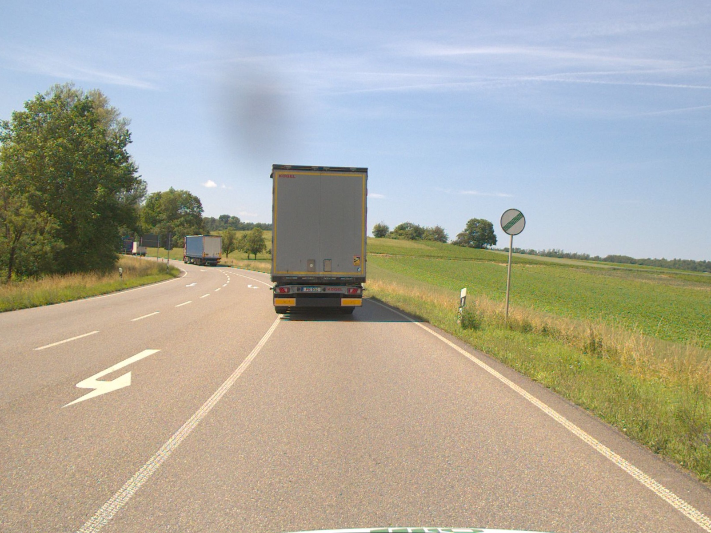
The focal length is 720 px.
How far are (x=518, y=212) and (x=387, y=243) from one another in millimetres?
3779

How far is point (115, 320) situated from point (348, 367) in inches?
376

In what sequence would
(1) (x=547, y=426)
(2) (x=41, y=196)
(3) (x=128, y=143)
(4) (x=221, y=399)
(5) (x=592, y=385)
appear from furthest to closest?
1. (3) (x=128, y=143)
2. (2) (x=41, y=196)
3. (5) (x=592, y=385)
4. (4) (x=221, y=399)
5. (1) (x=547, y=426)

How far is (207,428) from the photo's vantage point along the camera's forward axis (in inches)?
266

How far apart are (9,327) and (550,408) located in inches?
514

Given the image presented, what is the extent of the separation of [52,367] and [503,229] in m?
9.81

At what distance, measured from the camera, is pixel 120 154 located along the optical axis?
5645cm

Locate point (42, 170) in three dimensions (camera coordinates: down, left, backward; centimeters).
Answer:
(-674, 2302, -5392)

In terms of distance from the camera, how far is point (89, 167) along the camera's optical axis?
5299cm

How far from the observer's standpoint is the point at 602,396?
8192mm

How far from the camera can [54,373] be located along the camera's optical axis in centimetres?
986

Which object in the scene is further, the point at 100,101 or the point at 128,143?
the point at 100,101

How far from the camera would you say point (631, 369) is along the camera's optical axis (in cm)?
1111

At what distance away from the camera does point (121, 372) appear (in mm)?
9989

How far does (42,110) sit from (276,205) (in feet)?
130

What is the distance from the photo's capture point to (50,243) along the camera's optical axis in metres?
47.5

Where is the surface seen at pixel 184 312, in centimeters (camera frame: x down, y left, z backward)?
(132, 514, -2186)

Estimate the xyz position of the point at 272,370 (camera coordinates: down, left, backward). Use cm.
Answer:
(141, 118, -1028)

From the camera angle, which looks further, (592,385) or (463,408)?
(592,385)

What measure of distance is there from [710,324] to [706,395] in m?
40.5

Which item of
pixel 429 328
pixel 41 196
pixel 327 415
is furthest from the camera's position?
pixel 41 196

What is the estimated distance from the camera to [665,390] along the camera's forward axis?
353 inches

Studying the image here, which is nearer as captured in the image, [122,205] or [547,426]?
[547,426]
